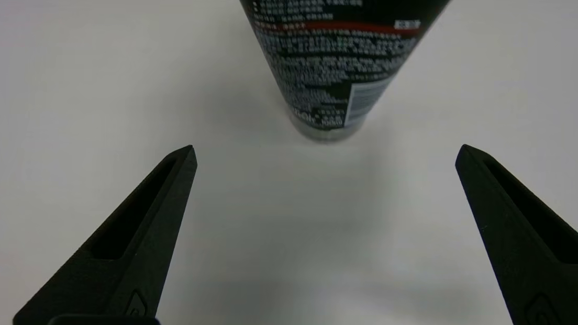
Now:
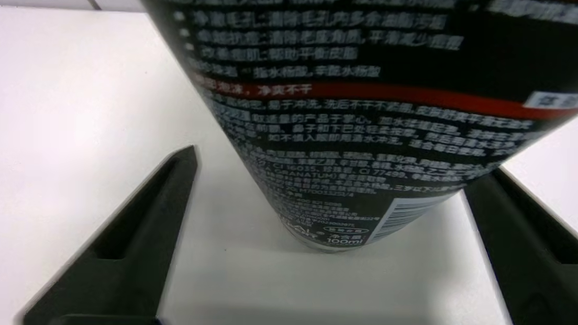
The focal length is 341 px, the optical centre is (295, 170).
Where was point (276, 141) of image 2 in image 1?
[291, 53]
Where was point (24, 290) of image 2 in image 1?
[132, 176]
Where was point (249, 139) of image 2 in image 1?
[278, 53]
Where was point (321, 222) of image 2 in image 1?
[316, 107]
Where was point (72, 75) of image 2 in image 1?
[141, 34]
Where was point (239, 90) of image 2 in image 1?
[274, 27]
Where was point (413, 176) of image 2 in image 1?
[358, 69]
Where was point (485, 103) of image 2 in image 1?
[374, 27]
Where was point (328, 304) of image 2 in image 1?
[326, 176]
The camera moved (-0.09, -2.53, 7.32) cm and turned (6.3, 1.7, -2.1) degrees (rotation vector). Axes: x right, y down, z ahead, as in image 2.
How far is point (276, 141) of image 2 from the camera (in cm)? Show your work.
Match in image 1: (291, 53)
Lens distortion: small
Without the rotation = (291, 53) rotated by (-6.3, -1.7, 2.1) degrees = (285, 93)
Parallax in y = 93 − 141 = -48 px
Pixels from centre = 93 − 170 = -77 px
Depth = (focal length × move down − pixels from centre × move ahead) ÷ parallax = (341 × (-2.53) − (-77) × 7.32) ÷ (-48) = (-862.73 − (-563.64)) ÷ (-48) = -299.09 ÷ (-48) = 6.2 cm
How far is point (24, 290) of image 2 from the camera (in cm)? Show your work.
Match in image 1: (132, 176)
Lens distortion: small
Without the rotation = (132, 176) rotated by (-6.3, -1.7, 2.1) degrees = (117, 208)
Parallax in x = 117 − 24 = 93 px
Pixels from centre = 117 − 295 = -178 px
Depth = (focal length × move right − pixels from centre × move ahead) ÷ parallax = (341 × (-0.09) − (-178) × 7.32) ÷ 93 = (-30.69 − (-1302.96)) ÷ 93 = 1272.27 ÷ 93 = 13.7 cm
